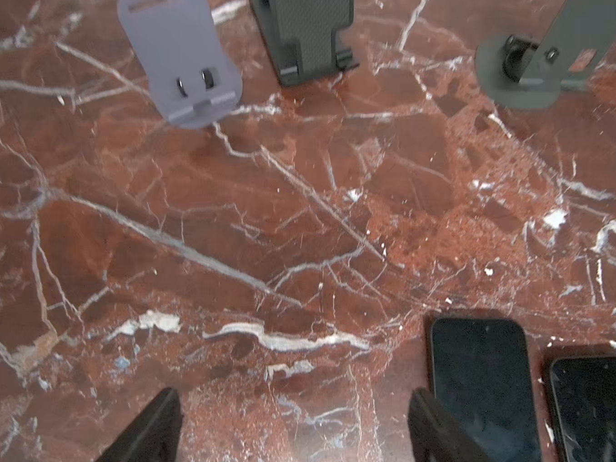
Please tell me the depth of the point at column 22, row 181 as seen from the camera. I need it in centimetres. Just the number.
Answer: 25.4
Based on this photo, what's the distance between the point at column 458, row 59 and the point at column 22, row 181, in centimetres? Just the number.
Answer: 41.6
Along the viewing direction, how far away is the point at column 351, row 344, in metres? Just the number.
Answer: 0.235
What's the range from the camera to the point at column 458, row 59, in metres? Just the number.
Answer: 0.310
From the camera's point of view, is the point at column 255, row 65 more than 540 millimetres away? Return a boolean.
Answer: false
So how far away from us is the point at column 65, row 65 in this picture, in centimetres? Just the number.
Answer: 28.5
